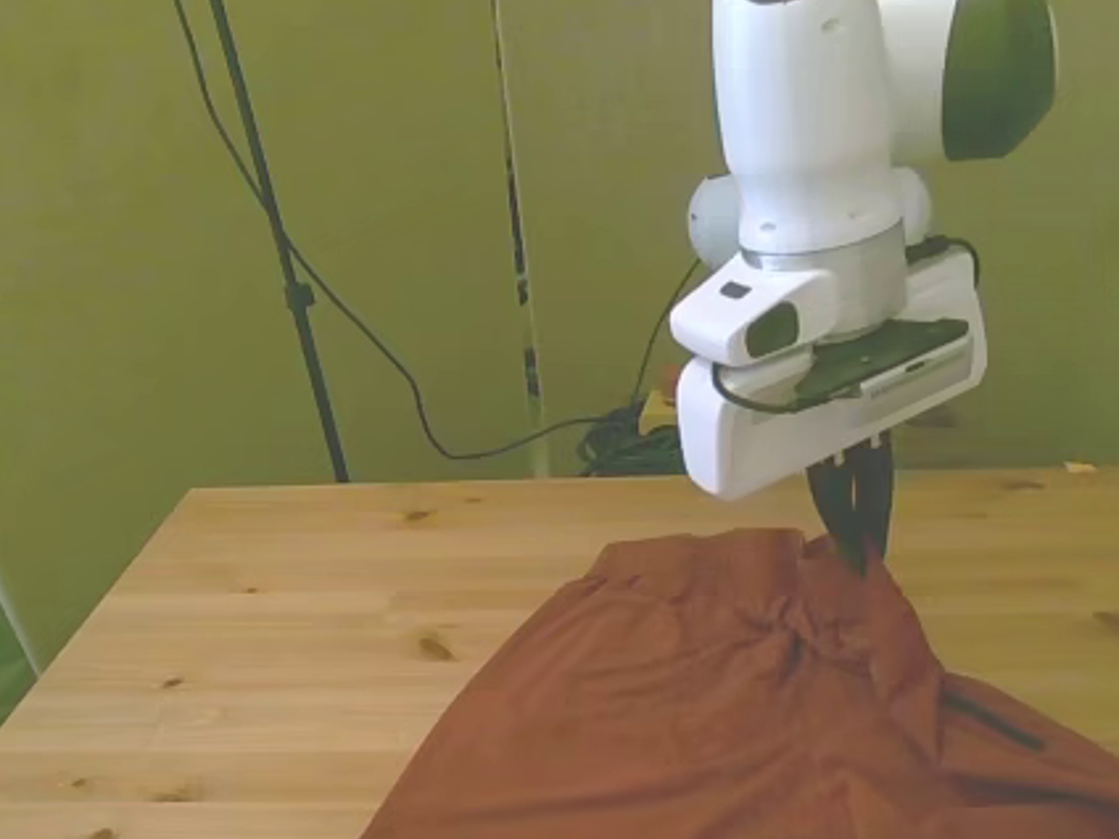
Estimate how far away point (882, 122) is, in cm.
50.2
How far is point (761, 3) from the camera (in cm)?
47.2
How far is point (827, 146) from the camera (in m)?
0.493
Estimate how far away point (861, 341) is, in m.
0.560
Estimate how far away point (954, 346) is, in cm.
61.0
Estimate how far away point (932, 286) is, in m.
0.586
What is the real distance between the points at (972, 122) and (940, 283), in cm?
8.5
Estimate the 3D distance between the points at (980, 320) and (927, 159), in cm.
9.8
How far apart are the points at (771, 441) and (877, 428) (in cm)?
8.1
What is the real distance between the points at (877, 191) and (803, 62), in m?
0.075
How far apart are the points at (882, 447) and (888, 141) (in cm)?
18.1
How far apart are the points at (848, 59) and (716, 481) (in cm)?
21.7
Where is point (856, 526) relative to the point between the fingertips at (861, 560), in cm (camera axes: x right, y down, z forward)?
-0.9, -2.1, -3.0
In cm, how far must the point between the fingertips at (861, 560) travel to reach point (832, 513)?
4.6
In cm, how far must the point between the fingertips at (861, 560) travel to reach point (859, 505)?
5.0
